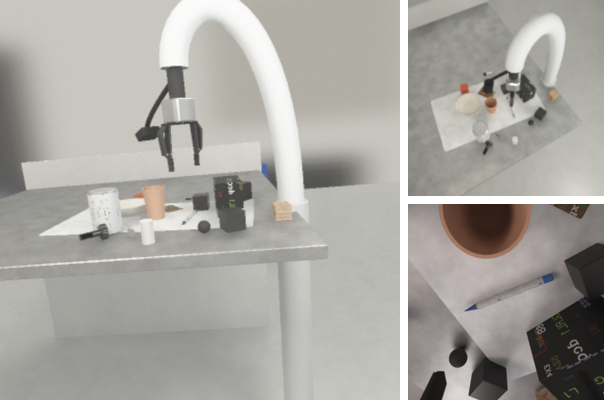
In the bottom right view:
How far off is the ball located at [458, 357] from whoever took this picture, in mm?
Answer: 260 mm
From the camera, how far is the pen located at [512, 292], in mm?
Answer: 230 mm
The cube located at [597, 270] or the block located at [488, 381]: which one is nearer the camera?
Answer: the cube
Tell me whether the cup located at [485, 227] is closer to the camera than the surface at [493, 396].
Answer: yes
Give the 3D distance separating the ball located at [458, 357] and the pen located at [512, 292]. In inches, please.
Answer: 5.4 in
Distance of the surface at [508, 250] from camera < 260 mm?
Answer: yes
